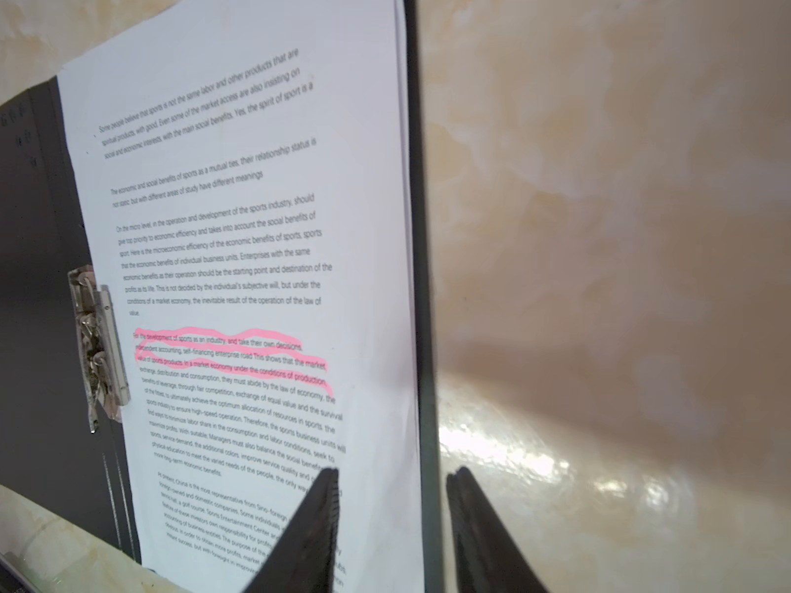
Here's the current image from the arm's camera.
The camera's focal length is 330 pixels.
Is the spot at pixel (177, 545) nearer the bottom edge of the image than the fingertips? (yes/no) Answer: Yes
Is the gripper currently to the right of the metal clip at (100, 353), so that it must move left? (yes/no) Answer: Yes
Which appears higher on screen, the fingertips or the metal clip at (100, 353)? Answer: The metal clip at (100, 353)
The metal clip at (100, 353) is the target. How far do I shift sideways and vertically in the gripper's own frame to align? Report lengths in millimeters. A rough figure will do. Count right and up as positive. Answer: -185, -39
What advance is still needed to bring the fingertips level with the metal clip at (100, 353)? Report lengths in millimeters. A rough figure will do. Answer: 116
